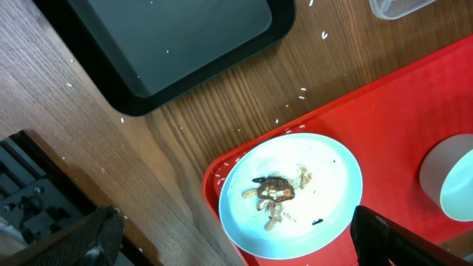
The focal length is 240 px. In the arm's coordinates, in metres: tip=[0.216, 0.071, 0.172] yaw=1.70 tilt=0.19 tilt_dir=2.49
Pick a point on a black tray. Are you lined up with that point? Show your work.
Black tray: at (225, 41)
Where the gripper would land: (214, 110)
Gap right in the picture ≈ 0.013 m
Gap up in the picture ≈ 0.073 m
Picture right, in the arm's axes = (cos(yaw), sin(yaw)) = (cos(1.70), sin(1.70)) = (-0.129, 0.992)
Picture up, in the arm's axes = (-sin(yaw), cos(yaw)) = (-0.992, -0.129)
Move = gap right · picture right + gap up · picture up = 0.013 · (-0.129, 0.992) + 0.073 · (-0.992, -0.129) = (-0.074, 0.003) m
Goal = tip + move = (0.216, 0.071) + (-0.074, 0.003) = (0.142, 0.074) m
Distance to move = √((-0.074)² + 0.003²) = 0.074 m
Lined up (within 0.02 m)? 0.074 ≥ 0.02, so no
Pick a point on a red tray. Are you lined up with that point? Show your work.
Red tray: at (409, 110)
Where the gripper would land: (214, 110)
Gap right in the picture ≈ 0.246 m
Gap up in the picture ≈ -0.003 m
Picture right, in the arm's axes = (cos(yaw), sin(yaw)) = (cos(1.70), sin(1.70)) = (-0.129, 0.992)
Picture up, in the arm's axes = (-sin(yaw), cos(yaw)) = (-0.992, -0.129)
Move = gap right · picture right + gap up · picture up = 0.246 · (-0.129, 0.992) + (-0.003) · (-0.992, -0.129) = (-0.029, 0.244) m
Goal = tip + move = (0.216, 0.071) + (-0.029, 0.244) = (0.187, 0.315) m
Distance to move = √((-0.029)² + 0.244²) = 0.246 m
Lined up (within 0.02 m)? 0.246 ≥ 0.02, so no
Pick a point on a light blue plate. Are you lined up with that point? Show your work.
Light blue plate: at (298, 239)
Where the gripper would land: (214, 110)
Gap right in the picture ≈ 0.115 m
Gap up in the picture ≈ -0.184 m
Picture right, in the arm's axes = (cos(yaw), sin(yaw)) = (cos(1.70), sin(1.70)) = (-0.129, 0.992)
Picture up, in the arm's axes = (-sin(yaw), cos(yaw)) = (-0.992, -0.129)
Move = gap right · picture right + gap up · picture up = 0.115 · (-0.129, 0.992) + (-0.184) · (-0.992, -0.129) = (0.168, 0.138) m
Goal = tip + move = (0.216, 0.071) + (0.168, 0.138) = (0.384, 0.209) m
Distance to move = √(0.168² + 0.138²) = 0.217 m
Lined up (within 0.02 m)? 0.217 ≥ 0.02, so no
